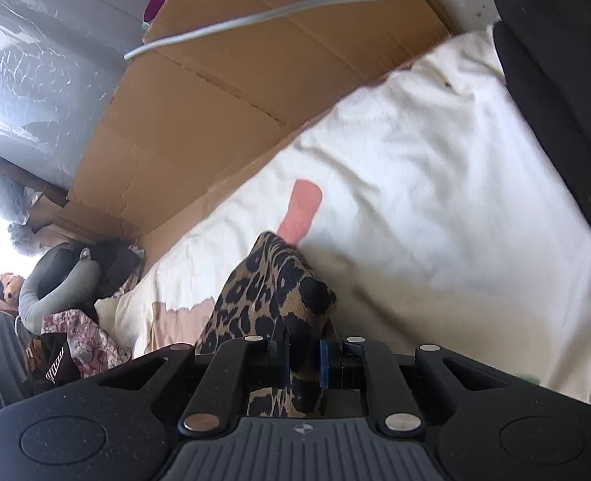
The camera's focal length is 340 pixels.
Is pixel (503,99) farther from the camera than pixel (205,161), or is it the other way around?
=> Pixel (205,161)
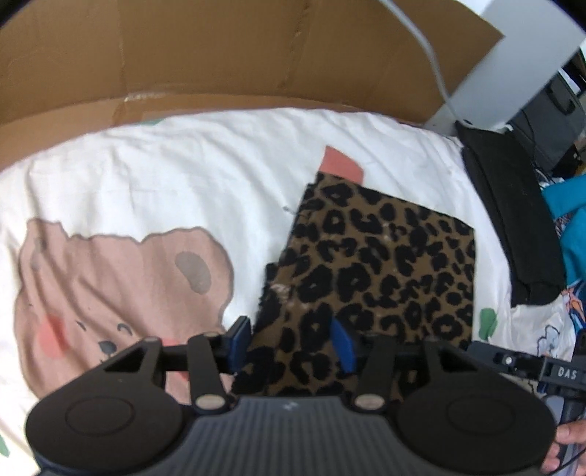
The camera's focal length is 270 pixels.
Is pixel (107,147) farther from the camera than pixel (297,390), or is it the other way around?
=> Pixel (107,147)
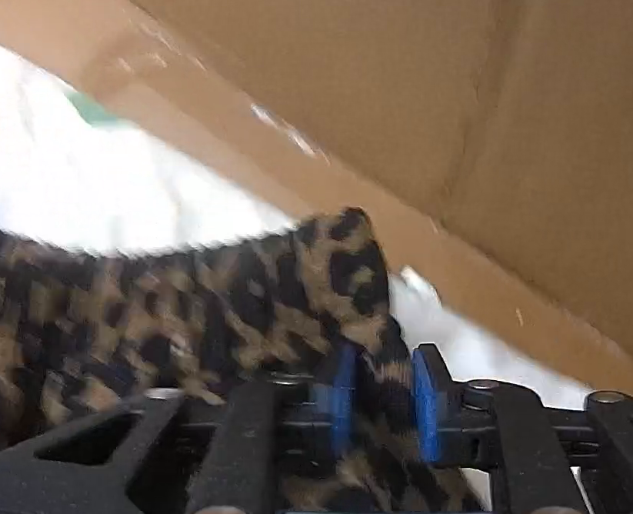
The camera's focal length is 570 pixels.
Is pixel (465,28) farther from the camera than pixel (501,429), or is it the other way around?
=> Pixel (465,28)
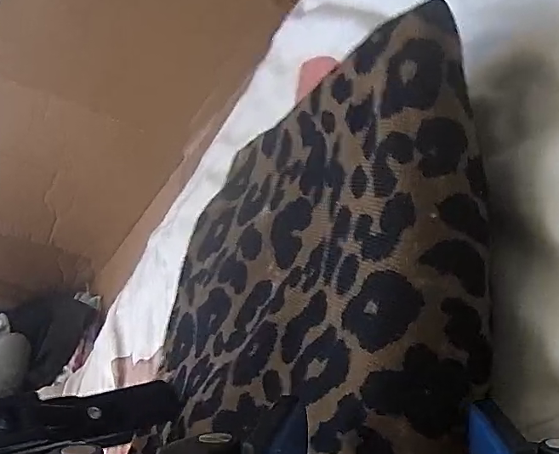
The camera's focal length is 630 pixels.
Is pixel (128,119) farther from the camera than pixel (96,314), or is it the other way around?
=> Pixel (96,314)
